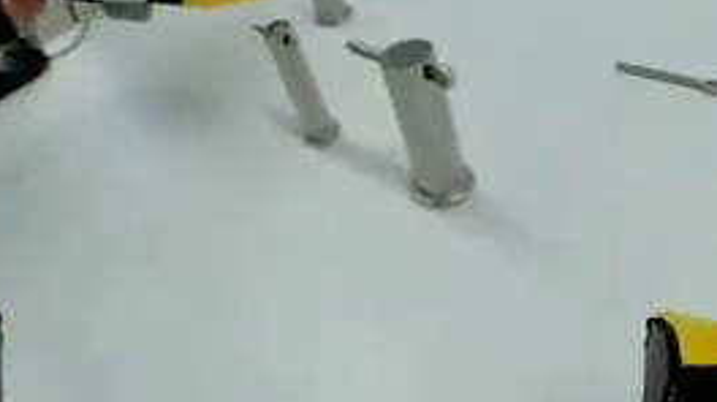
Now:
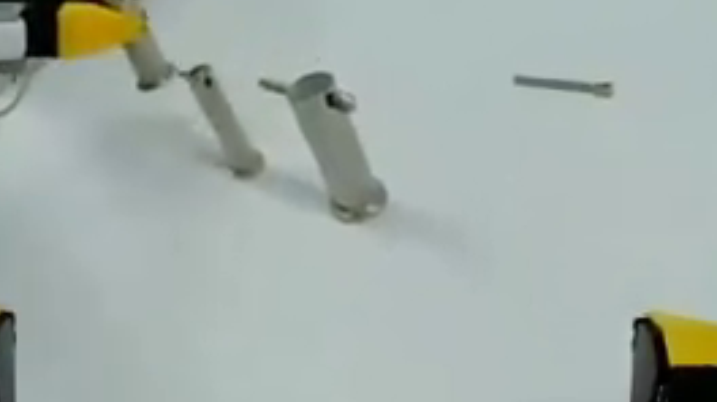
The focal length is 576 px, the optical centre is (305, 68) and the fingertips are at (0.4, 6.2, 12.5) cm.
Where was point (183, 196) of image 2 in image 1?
[250, 162]
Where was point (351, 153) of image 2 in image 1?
[443, 132]
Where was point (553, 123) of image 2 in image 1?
[655, 118]
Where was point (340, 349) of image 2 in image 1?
[412, 351]
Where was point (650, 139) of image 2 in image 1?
out of view
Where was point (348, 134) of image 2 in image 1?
[443, 111]
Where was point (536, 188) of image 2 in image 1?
[636, 189]
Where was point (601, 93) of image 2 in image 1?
[709, 90]
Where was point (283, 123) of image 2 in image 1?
[371, 92]
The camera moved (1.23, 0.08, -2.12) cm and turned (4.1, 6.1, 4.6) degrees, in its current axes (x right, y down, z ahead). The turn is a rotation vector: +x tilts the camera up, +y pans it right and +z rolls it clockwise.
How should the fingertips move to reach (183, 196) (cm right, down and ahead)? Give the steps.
Same point in image 1: (250, 162)
Lens distortion: too large to triangulate
Depth ~ 30.3 cm
Right of the camera ~ -6.6 cm
Down from the camera ~ 7.0 cm
From the fingertips = (right, down, depth) - fingertips = (-6.6, 7.0, 30.3) - (0.4, 6.2, 12.5) = (-7.0, 0.8, 17.8) cm
Between the fingers? no
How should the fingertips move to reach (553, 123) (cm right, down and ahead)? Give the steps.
Same point in image 1: (655, 118)
Lens distortion: too large to triangulate
Depth ~ 24.5 cm
Right of the camera ~ 11.3 cm
Down from the camera ~ 2.5 cm
From the fingertips = (right, down, depth) - fingertips = (11.3, 2.5, 24.5) - (0.4, 6.2, 12.5) = (10.9, -3.7, 12.0) cm
Between the fingers? no
